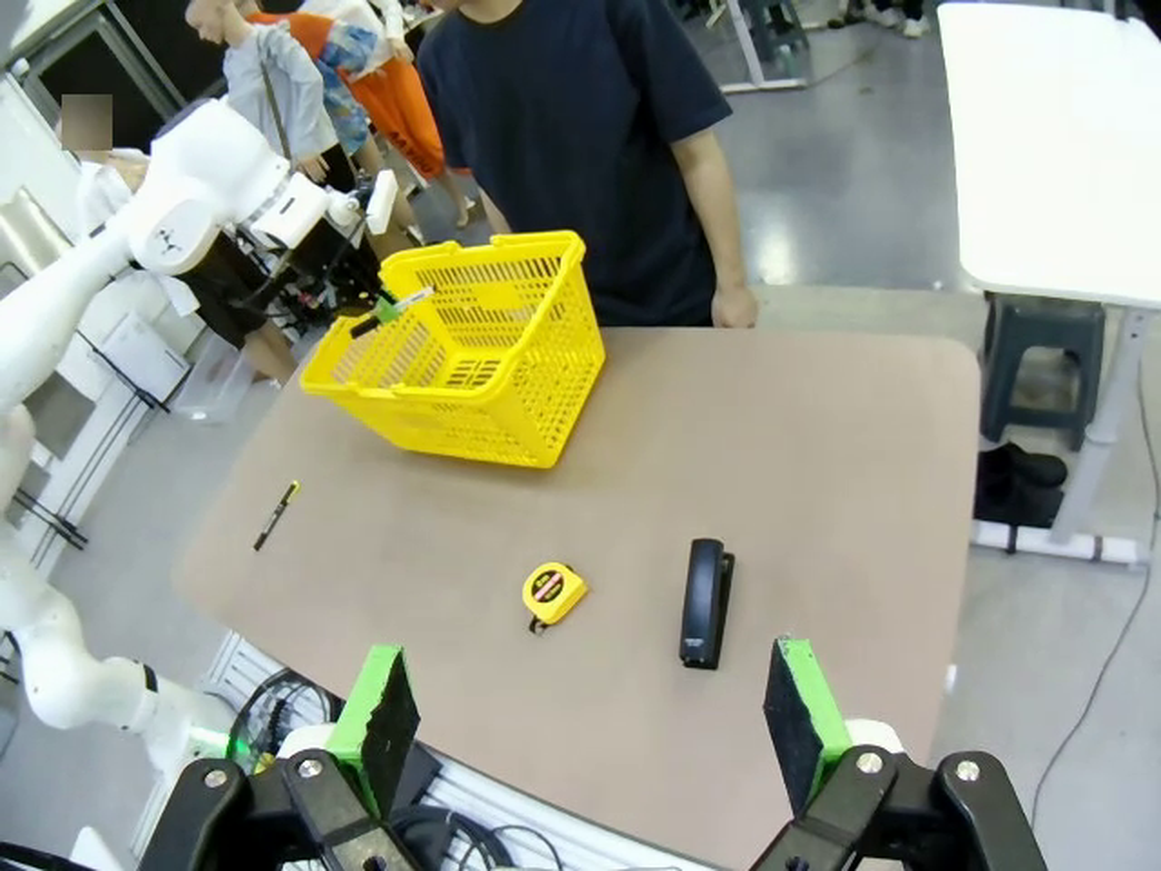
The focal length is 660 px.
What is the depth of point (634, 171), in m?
0.89
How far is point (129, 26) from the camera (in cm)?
286.1
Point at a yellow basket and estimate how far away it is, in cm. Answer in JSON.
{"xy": [461, 403], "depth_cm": 66.0}
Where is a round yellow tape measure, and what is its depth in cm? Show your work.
Location: (554, 588)
Opposite edges: (532, 611), (572, 571)
Size in pixels = √((572 - 532)² + (611 - 571)²) = 57 px
Physical size ≈ 5.9 cm
Depth = focal length × physical size / size in pixels = 660 × 5.9 / 57 = 68.3 cm
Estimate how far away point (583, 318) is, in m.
0.78
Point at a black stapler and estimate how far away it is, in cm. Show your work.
Location: (712, 567)
Opposite edges: (698, 666), (714, 540)
Size in pixels = √((714 - 698)² + (666 - 540)²) = 127 px
Physical size ≈ 11.6 cm
Depth = focal length × physical size / size in pixels = 660 × 11.6 / 127 = 60.3 cm
